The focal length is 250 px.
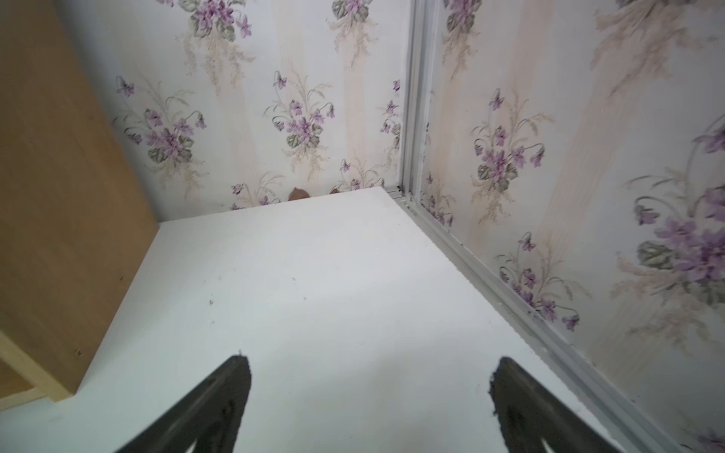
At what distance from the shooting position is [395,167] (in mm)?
564

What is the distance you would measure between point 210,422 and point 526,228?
37.4 centimetres

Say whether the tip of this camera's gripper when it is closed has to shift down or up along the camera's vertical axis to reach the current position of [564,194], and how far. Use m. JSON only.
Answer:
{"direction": "up", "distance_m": 0.083}

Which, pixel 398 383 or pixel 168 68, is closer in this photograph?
pixel 398 383

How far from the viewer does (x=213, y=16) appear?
35.9cm

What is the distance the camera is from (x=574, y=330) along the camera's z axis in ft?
0.976

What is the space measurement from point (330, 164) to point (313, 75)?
149mm

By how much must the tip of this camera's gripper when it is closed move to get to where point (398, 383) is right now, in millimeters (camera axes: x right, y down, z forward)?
(29, 75, 121)

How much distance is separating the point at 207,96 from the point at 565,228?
0.527 metres

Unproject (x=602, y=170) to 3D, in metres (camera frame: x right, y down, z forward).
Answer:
(0.238, -0.051, 0.253)

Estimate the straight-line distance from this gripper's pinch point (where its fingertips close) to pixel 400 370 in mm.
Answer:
151

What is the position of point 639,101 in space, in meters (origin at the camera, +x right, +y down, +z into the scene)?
(0.241, -0.101, 0.222)

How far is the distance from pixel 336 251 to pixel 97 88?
39.6 centimetres

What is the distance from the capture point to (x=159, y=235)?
0.389 meters

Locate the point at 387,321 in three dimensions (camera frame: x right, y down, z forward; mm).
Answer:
(24, 94, 267)

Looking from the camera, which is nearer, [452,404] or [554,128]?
[452,404]

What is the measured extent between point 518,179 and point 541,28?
0.159 m

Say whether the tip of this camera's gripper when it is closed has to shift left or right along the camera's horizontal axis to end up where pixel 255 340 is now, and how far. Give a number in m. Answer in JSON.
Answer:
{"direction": "left", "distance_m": 0.107}

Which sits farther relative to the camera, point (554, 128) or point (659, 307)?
point (554, 128)

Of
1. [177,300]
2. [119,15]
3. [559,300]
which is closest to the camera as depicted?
[177,300]

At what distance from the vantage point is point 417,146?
0.531 meters

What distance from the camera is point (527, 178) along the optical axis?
328 mm

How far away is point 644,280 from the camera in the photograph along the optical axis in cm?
23.7

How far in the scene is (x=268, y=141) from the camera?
45.5cm

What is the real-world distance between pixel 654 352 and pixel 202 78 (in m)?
0.624

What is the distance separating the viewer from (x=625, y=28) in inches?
8.81

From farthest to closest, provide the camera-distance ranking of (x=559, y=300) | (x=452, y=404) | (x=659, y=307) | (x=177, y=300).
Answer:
(x=559, y=300) → (x=177, y=300) → (x=659, y=307) → (x=452, y=404)
